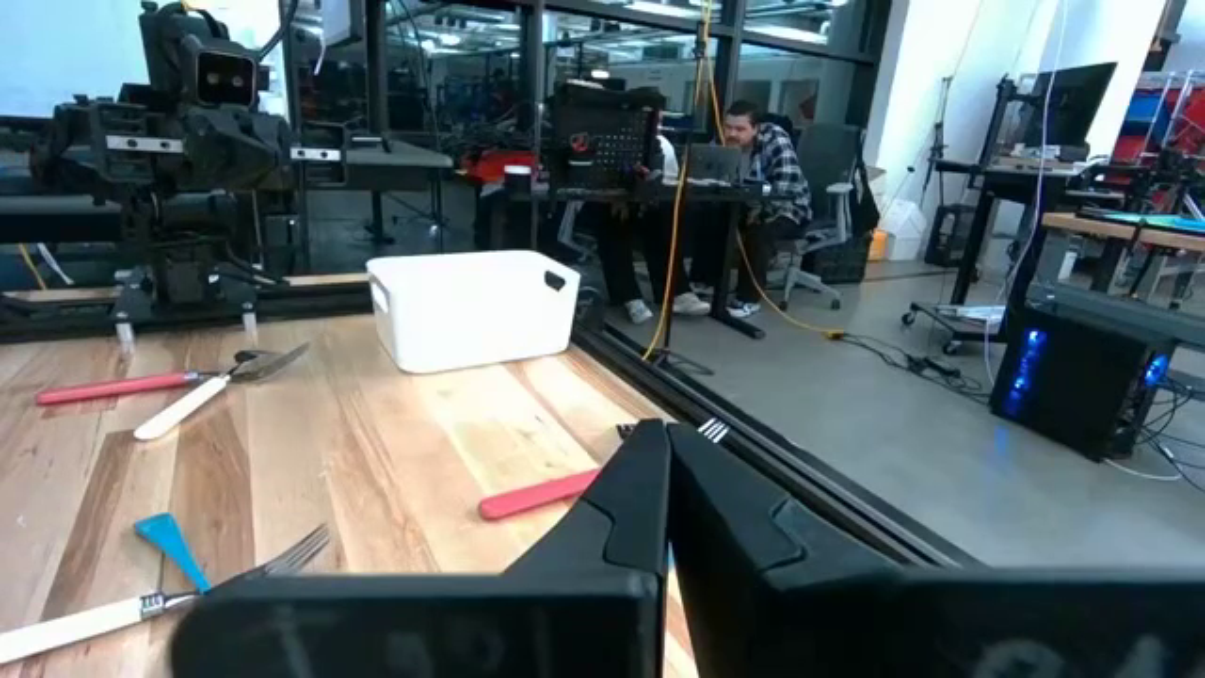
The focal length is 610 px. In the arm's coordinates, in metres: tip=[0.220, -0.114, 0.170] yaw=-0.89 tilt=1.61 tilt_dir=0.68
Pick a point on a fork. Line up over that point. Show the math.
Fork: at (85, 624)
Spot straight below the gripper: below the picture
Error right in the picture ≈ -0.238 m
Error up in the picture ≈ 0.123 m
Picture right, in the arm's axes = (cos(yaw), sin(yaw)) = (cos(-0.89), sin(-0.89)) = (0.629, -0.777)
Picture up, in the arm's axes = (-sin(yaw), cos(yaw)) = (0.777, 0.629)
Move = error right · picture right + error up · picture up = -0.238 · (0.629, -0.777) + 0.123 · (0.777, 0.629) = (-0.054, 0.262) m
New position = tip + move = (0.220, -0.114) + (-0.054, 0.262) = (0.166, 0.148) m
Distance to move = √((-0.054)² + 0.262²) = 0.268 m
Lined up already (within 0.02 m)? 0.268 ≥ 0.02, so no
